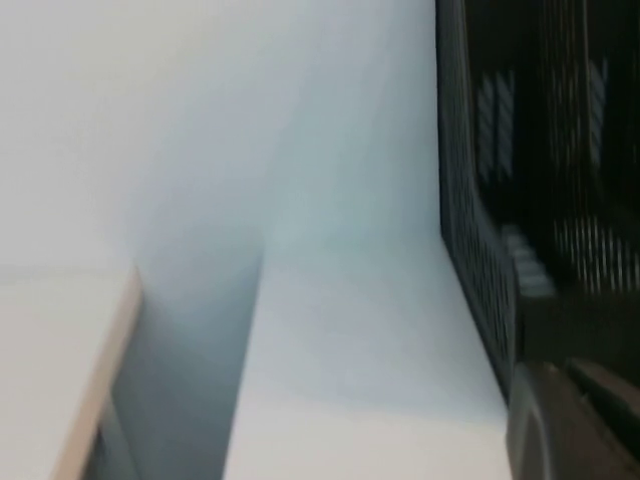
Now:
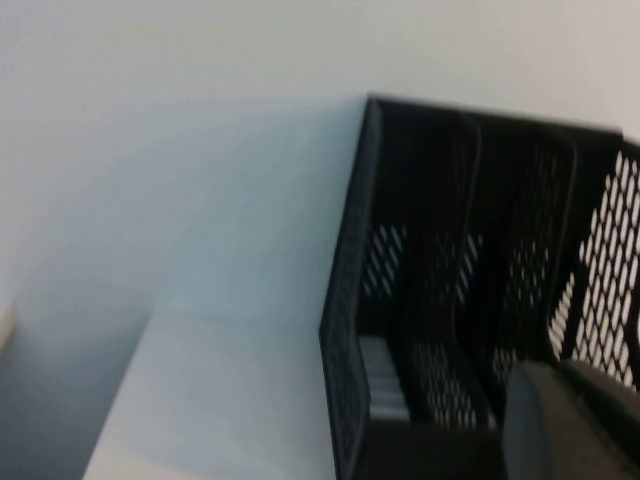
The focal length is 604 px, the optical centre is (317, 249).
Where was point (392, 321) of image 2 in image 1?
[523, 199]
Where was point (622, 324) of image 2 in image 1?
out of view
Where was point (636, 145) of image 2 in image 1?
out of view
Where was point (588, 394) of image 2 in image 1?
on the gripper
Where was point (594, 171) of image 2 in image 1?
out of view
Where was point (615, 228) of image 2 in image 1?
out of view
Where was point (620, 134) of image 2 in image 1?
out of view
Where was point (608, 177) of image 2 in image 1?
out of view
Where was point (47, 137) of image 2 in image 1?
[126, 82]
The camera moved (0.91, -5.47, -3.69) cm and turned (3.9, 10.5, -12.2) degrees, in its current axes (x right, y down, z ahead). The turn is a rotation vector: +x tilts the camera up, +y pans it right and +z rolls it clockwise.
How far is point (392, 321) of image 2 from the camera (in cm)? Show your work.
Same point in image 1: (523, 199)
Lens distortion: small
Corrected for the turn = (523, 199) rotated by (-3.9, -10.5, 12.2) degrees = (407, 272)
Parallax in y = 272 − 321 = -49 px
Pixels from centre = 272 − 249 = 23 px
Depth = (focal length × move down − pixels from centre × move ahead) ÷ parallax = (604 × (-5.47) − 23 × (-3.69)) ÷ (-49) = (-3303.88 − (-84.87)) ÷ (-49) = -3219.01 ÷ (-49) = 65.7 cm
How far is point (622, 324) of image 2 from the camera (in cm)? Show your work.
Same point in image 1: out of view, so can't triangulate
Depth ≈ 51.6 cm
